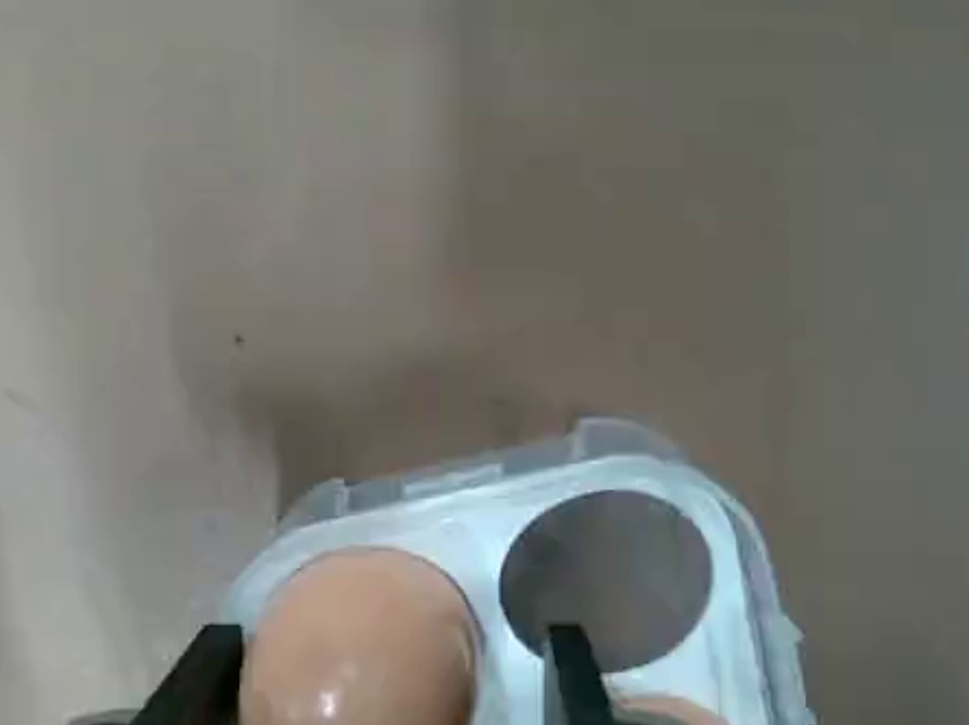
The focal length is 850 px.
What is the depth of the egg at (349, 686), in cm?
13.4
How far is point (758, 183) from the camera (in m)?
0.17
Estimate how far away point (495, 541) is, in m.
0.15
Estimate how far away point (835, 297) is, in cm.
17.9
